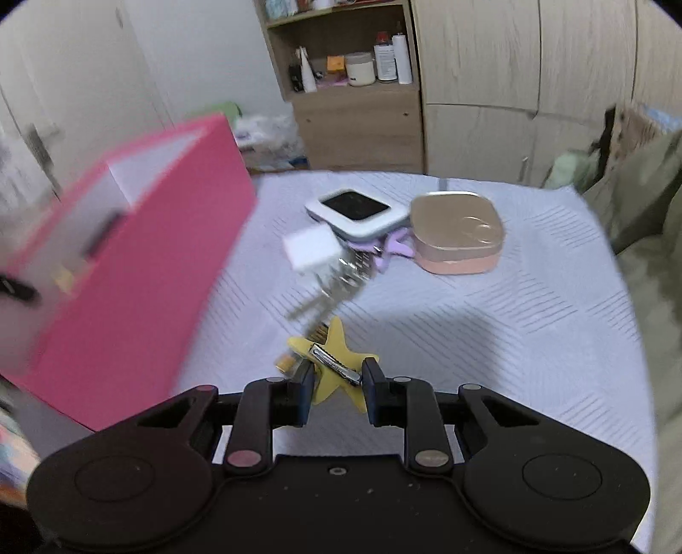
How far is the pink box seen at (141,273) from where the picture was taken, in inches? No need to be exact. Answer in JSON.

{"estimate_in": 7}

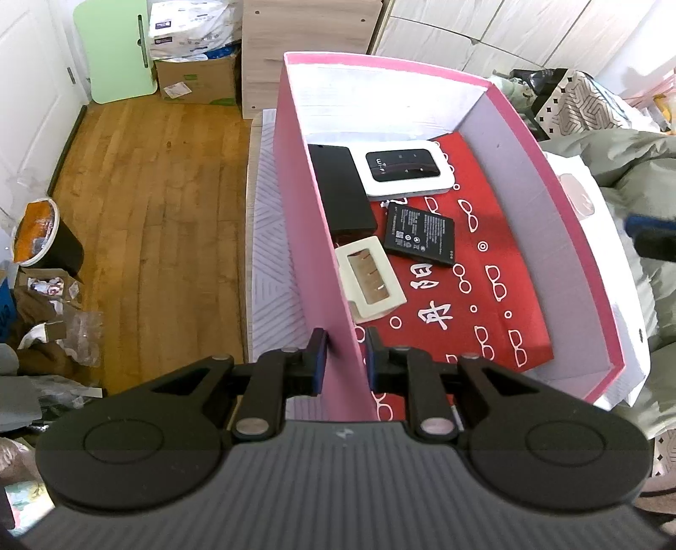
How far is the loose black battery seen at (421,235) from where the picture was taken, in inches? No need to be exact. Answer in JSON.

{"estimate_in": 10}

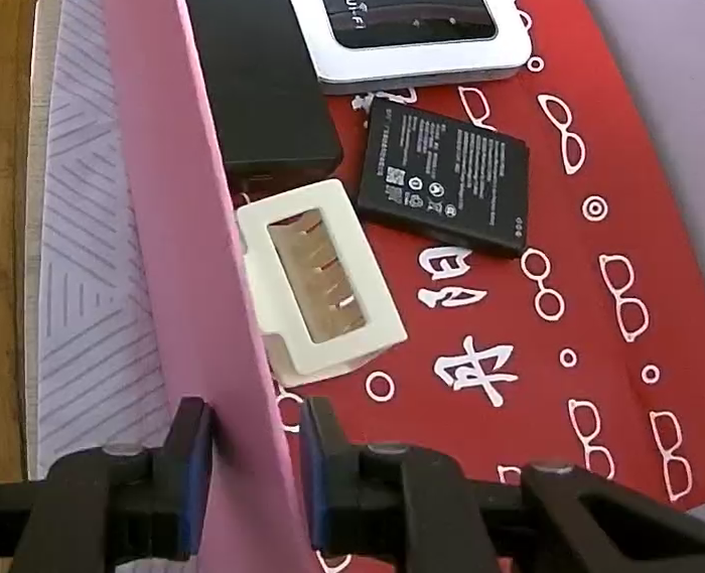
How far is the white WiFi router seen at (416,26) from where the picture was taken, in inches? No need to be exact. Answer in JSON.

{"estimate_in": 11}

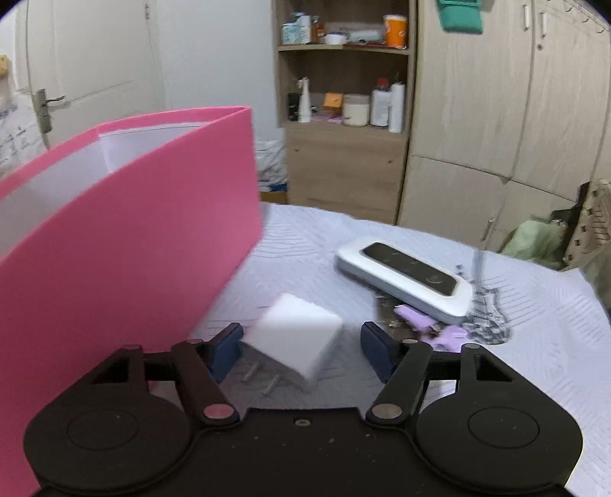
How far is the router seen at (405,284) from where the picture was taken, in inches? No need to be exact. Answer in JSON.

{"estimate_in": 7}

